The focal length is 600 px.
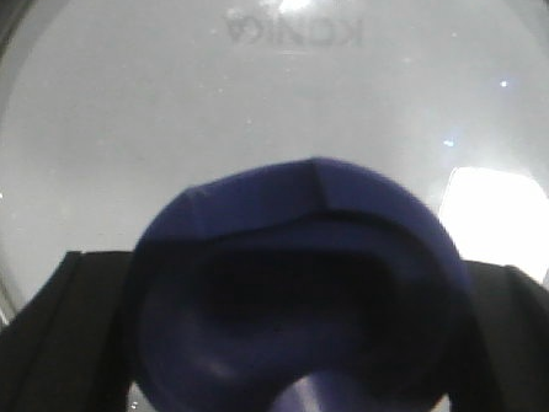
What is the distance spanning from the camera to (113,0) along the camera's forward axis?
142 millimetres

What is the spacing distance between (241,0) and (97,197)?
0.062 m

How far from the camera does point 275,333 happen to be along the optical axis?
0.109m

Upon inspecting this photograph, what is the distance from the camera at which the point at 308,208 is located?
99 millimetres

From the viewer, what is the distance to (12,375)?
0.082 meters

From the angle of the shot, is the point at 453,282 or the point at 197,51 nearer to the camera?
the point at 453,282

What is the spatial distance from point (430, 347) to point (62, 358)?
5.9 cm

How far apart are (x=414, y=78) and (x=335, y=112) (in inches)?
0.83

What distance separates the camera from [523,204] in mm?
158

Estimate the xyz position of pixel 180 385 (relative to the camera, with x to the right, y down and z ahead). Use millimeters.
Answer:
(-16, 31, 109)

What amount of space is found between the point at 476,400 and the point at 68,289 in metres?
0.066

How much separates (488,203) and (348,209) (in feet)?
0.247

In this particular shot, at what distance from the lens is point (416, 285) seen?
0.103 m

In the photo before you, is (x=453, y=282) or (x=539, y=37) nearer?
(x=453, y=282)

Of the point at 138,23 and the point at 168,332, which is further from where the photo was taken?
the point at 138,23

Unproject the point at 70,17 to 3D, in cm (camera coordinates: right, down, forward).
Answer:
(-4.8, -4.5, 14.3)

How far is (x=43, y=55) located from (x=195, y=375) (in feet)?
0.283

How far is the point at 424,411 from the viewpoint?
110mm

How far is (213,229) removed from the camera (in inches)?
3.94

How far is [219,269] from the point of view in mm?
103

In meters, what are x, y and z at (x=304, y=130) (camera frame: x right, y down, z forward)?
(0.008, -0.019, 0.152)
